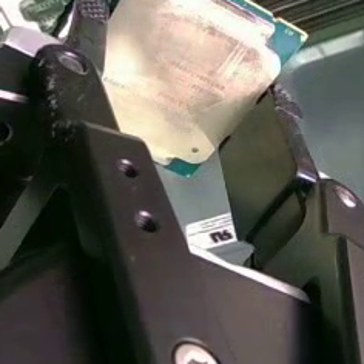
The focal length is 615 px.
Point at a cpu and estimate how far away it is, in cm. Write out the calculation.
Position in the image: (187, 58)
Endpoints: (107, 25), (248, 107)
Size in the image = sqrt((248 - 107)^2 + (107 - 25)^2) = 163 px
True size ≈ 3.9 cm
Distance from the camera = focal length * true size / size in the image = 615 * 3.9 / 163 = 14.7 cm
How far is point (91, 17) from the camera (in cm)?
13.3
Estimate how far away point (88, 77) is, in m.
0.110
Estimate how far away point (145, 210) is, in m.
0.079
